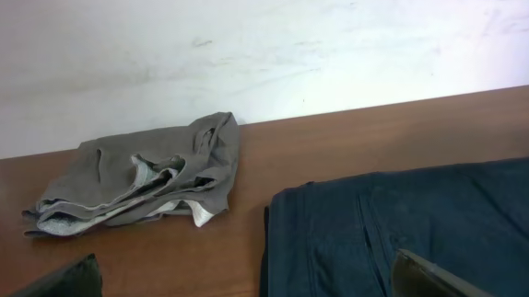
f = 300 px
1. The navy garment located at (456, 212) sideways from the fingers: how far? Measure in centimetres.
right: 22.6
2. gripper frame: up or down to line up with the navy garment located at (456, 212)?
down
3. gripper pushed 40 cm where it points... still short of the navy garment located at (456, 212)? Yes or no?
no
